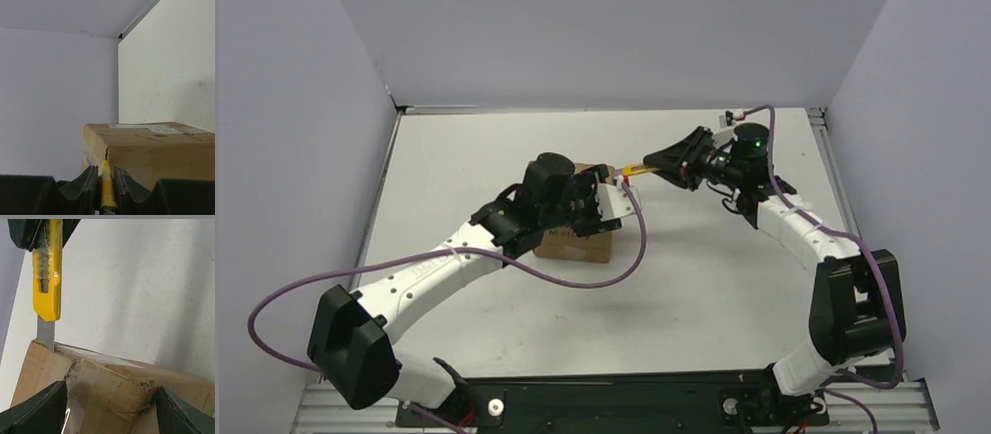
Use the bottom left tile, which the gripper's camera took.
For alignment with the knife @ (48, 273), would you move the gripper left or right? Answer: Left.
Along the viewing direction, how far away is the knife @ (48, 273)? A rough figure will do. Answer: Around 0.16 m.
Would you say the express box @ (107, 421) is less than 0.04 m from the gripper's fingertips? Return a boolean. Answer: True
